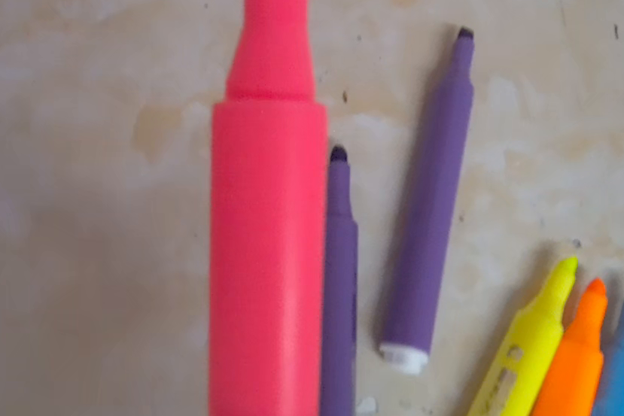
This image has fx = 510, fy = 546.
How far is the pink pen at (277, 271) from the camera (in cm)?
6.4
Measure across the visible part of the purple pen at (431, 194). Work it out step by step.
Real span ≈ 12.1 cm
Edges: (400, 370), (461, 29)
Apparent span = √((461 - 400)² + (370 - 29)²) = 346 px
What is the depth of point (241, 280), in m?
0.063
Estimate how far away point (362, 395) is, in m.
0.163
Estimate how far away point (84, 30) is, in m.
0.176
